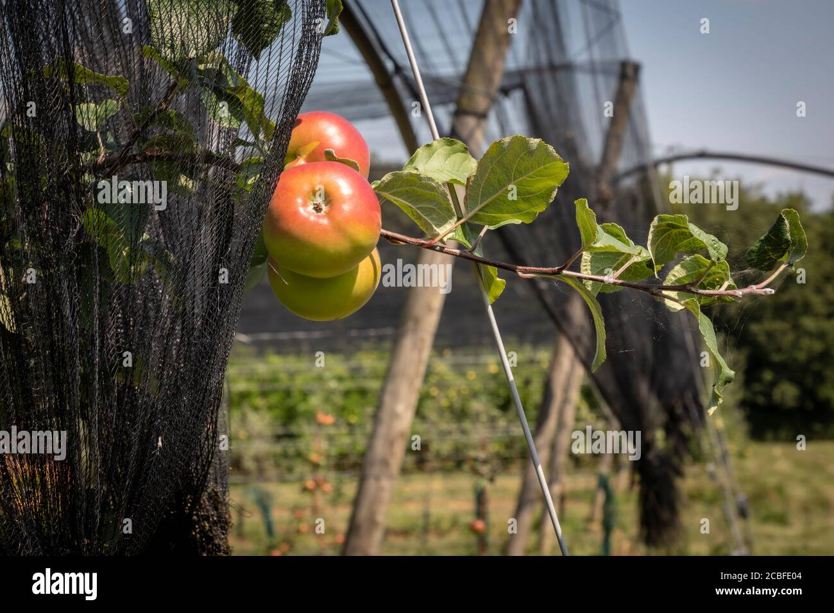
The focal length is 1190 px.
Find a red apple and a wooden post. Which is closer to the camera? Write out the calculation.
Red apple: pixel (322, 219), depth ≈ 74.8 cm
Wooden post: pixel (543, 440), depth ≈ 381.5 cm
Compare the depths: 74.8 < 381.5
Closer: red apple
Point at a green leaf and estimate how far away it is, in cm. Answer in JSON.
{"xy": [716, 356], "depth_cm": 78.3}
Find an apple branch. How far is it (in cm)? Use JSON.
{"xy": [580, 275], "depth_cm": 81.4}
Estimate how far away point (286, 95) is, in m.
0.81
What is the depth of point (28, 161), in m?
0.76
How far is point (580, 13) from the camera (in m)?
3.00
